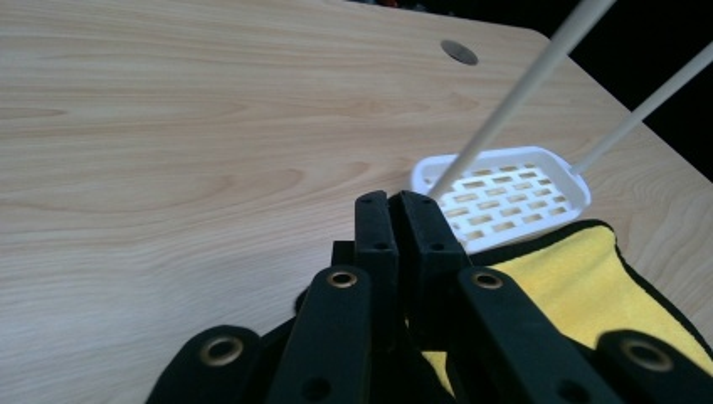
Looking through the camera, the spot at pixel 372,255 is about 7.5 centimeters away.
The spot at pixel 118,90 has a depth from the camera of 21.9 centimeters.
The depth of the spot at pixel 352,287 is 6.8 centimeters.
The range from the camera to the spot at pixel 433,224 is 8.4 centimeters.
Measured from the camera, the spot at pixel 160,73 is 24.0 centimeters away.
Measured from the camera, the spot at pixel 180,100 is 23.2 centimeters away.
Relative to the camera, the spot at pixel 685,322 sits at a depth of 25.5 centimeters.
